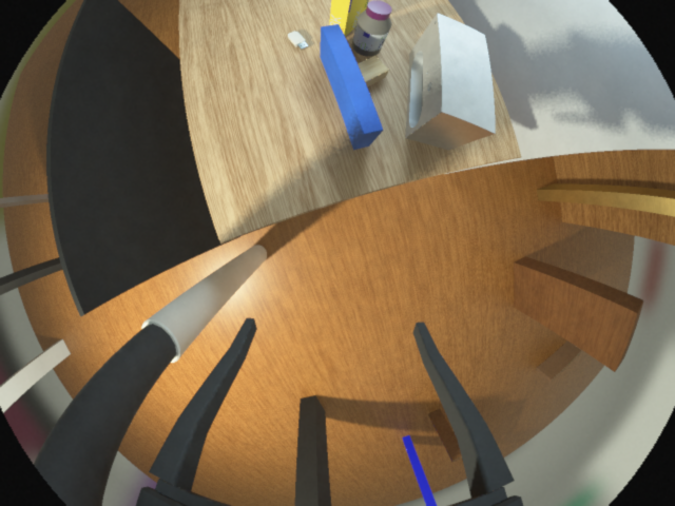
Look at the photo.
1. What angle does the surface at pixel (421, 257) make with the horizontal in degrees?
0 degrees
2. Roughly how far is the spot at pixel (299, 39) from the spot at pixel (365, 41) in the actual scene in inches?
3.9 inches
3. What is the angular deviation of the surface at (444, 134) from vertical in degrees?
0 degrees
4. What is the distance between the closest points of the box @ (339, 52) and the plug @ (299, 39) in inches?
1.0 inches
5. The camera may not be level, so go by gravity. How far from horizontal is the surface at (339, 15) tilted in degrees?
90 degrees
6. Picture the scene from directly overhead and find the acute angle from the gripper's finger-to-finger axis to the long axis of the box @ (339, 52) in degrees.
72 degrees
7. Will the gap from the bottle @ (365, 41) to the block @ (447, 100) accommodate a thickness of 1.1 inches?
Yes
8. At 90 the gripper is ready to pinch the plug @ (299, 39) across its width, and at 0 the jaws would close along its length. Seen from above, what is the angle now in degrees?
56 degrees
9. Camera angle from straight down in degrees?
12 degrees
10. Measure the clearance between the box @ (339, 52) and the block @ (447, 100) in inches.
2.1 inches
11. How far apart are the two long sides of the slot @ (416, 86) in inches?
1.7 inches
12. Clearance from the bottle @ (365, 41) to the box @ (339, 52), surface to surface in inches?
1.2 inches
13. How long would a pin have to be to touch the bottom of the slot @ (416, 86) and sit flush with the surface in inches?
0.7 inches
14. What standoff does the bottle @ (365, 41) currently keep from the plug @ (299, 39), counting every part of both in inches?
2.6 inches
